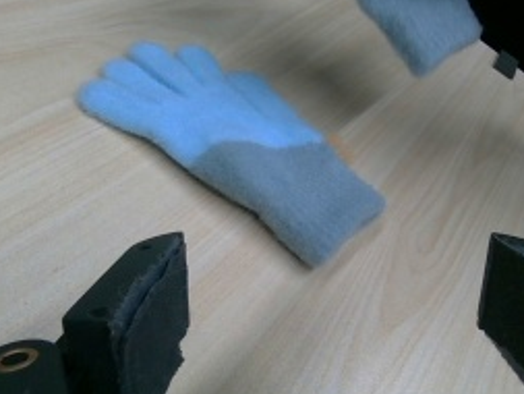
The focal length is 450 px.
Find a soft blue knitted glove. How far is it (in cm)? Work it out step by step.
Position in the image: (212, 115)
Edge pixels: (121, 58), (363, 225)
Apparent span = √((363 − 121)² + (225 − 58)²) = 294 px
Physical span ≈ 13.4 cm
Depth = focal length × physical span / apparent span = 450 × 13.4 / 294 = 20.5 cm
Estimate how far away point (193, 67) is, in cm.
21.8
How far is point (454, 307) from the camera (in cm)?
20.3
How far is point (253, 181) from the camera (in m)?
0.177
